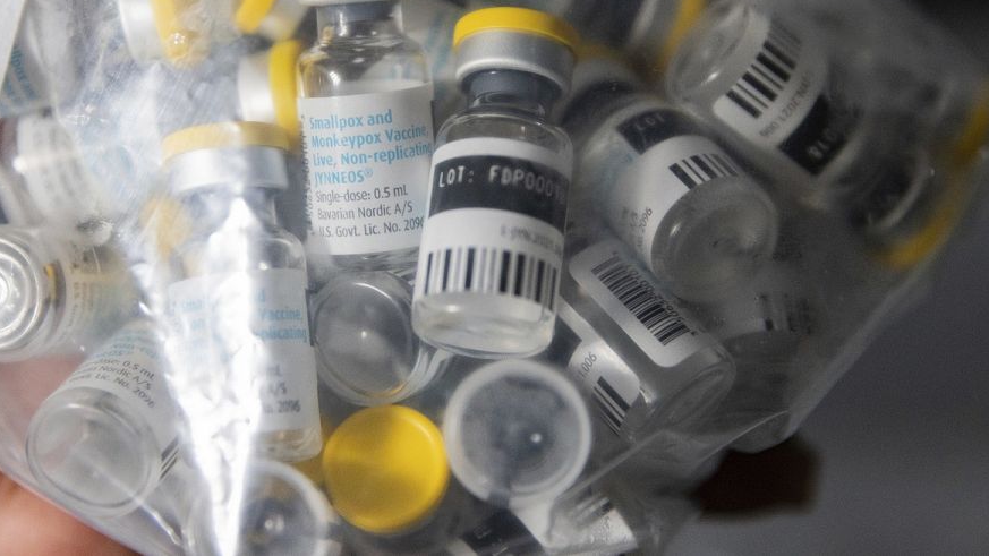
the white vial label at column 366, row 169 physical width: 17 mm
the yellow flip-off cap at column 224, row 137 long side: 13 mm
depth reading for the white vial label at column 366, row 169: 155 mm
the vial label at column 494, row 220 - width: 16 mm
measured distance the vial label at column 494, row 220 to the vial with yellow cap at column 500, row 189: 3 mm
